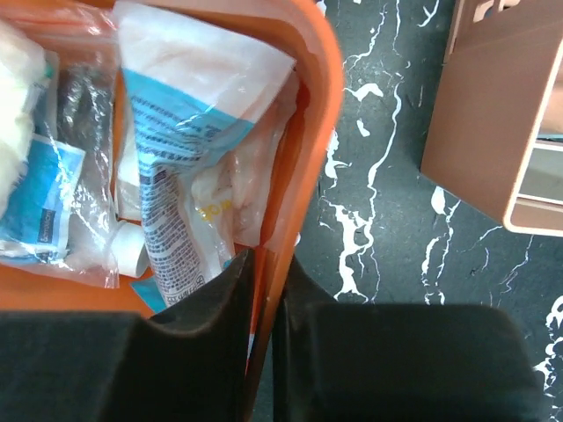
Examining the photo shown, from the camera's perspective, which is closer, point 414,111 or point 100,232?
point 100,232

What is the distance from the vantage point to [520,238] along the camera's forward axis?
221mm

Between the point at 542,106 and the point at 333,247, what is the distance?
0.137 meters

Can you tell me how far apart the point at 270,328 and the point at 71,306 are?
139mm

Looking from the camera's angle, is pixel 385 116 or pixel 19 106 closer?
pixel 19 106

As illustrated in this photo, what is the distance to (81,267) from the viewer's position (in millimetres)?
177

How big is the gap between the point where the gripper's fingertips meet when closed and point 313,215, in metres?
0.076

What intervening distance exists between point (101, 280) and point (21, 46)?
4.61 inches

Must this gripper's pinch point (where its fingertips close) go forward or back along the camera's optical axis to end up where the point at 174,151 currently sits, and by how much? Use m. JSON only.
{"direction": "back", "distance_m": 0.020}

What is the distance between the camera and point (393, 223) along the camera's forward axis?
21.9 centimetres

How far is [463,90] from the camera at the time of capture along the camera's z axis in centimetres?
16.3

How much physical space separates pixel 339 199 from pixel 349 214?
0.039 feet

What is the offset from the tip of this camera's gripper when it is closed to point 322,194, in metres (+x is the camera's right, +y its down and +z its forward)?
(0.033, -0.029, 0.065)

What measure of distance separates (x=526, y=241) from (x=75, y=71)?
272mm

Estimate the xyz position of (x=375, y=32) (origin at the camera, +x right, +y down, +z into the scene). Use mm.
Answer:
(50, -98, 185)

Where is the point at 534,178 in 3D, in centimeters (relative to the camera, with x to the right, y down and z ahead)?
(12.1, -1.7, 16.5)

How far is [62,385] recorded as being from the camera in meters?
0.029

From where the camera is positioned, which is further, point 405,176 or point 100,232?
point 405,176

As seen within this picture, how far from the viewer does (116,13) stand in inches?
5.52

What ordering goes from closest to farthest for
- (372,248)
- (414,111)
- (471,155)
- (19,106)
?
(19,106)
(471,155)
(414,111)
(372,248)

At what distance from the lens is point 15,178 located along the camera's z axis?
130mm

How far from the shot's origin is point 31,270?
0.163 meters

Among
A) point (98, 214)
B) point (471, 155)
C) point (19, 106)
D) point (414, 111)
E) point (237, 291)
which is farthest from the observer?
point (414, 111)

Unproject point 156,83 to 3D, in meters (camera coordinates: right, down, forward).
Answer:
(-0.046, -0.048, 0.125)

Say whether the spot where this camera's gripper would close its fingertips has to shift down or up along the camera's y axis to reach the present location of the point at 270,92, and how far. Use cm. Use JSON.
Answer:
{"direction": "up", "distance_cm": 6.1}

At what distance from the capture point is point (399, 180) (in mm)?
210

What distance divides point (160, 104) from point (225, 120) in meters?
0.024
